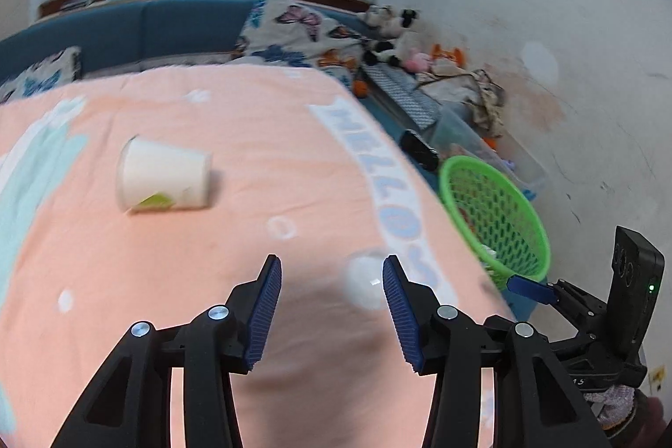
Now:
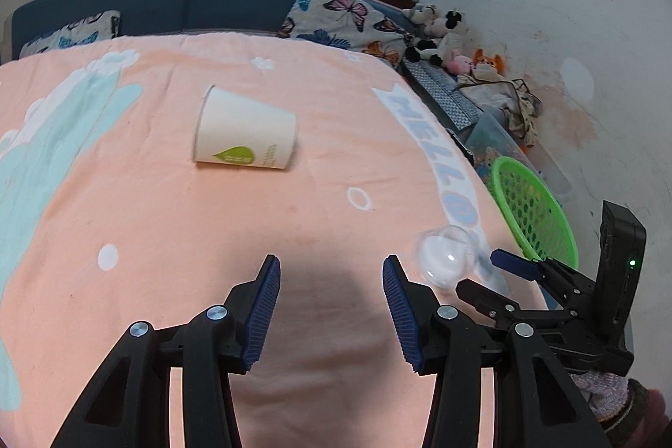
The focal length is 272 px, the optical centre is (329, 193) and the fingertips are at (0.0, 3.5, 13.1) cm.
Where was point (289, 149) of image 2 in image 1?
[203, 189]
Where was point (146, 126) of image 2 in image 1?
[90, 176]
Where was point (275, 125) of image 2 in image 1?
[186, 169]
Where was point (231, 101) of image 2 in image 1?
[146, 152]
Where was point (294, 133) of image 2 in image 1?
[204, 173]
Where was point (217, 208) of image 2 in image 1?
[148, 250]
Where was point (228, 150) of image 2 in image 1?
[150, 197]
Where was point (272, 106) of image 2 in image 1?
[183, 151]
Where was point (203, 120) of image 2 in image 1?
[125, 173]
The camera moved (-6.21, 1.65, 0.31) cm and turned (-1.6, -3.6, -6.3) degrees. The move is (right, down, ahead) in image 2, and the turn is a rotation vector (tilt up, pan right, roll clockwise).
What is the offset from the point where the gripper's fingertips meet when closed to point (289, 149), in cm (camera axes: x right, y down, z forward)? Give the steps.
In image 1: (203, 189)
Lens distortion: too large to triangulate
Depth by eye ≈ 22.3 cm
Right of the camera = (x - centre x) * depth / focal length = (289 - 329) * 22.3 / 272 = -3.3 cm
Down from the camera = (y - centre y) * depth / focal length = (149 - 193) * 22.3 / 272 = -3.6 cm
From the fingertips = (right, down, depth) - fingertips = (-3.3, -3.6, 22.3) - (0.0, 3.5, 13.1) = (-3.3, -7.1, 9.2) cm
Between the fingers? no
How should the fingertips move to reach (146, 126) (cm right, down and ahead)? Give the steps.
In image 1: (90, 176)
Lens distortion: too large to triangulate
Depth by eye ≈ 23.1 cm
Right of the camera ≈ -19.2 cm
Down from the camera ≈ -7.1 cm
From the fingertips = (right, down, depth) - fingertips = (-19.2, -7.1, 23.1) - (0.0, 3.5, 13.1) = (-19.2, -10.6, 10.0) cm
Between the fingers? no
